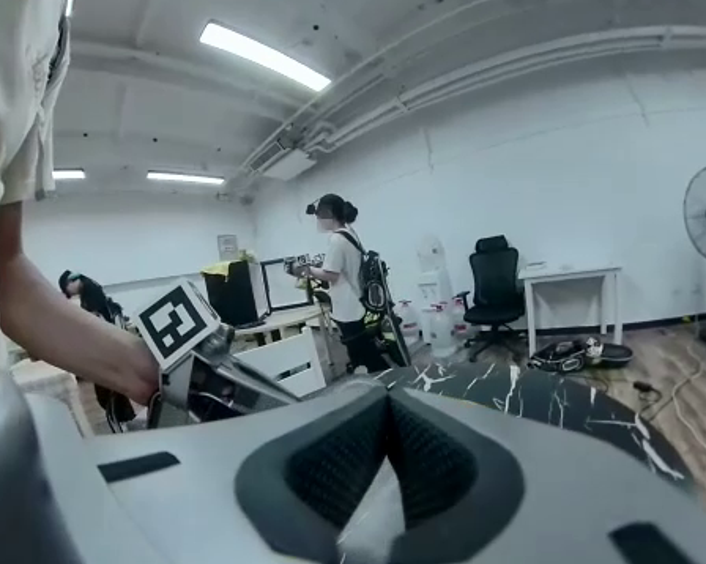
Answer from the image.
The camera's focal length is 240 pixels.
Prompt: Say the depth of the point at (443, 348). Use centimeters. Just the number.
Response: 228

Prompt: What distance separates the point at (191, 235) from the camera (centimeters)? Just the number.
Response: 442

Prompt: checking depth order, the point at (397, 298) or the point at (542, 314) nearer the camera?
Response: point at (542, 314)

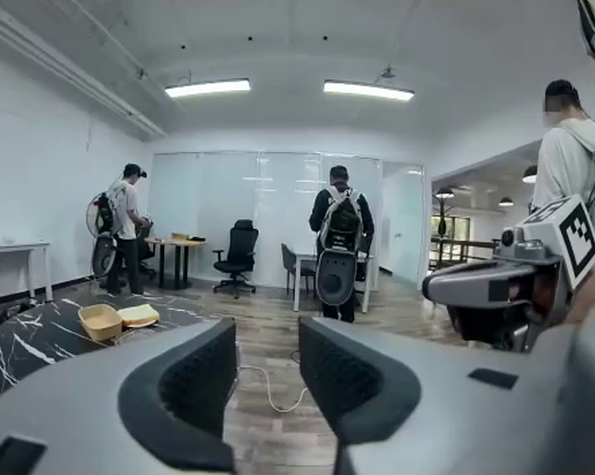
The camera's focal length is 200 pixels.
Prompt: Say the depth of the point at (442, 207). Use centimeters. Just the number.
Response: 316

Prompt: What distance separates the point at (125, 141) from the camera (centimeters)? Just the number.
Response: 259

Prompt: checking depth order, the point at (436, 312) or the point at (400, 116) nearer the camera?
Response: point at (436, 312)

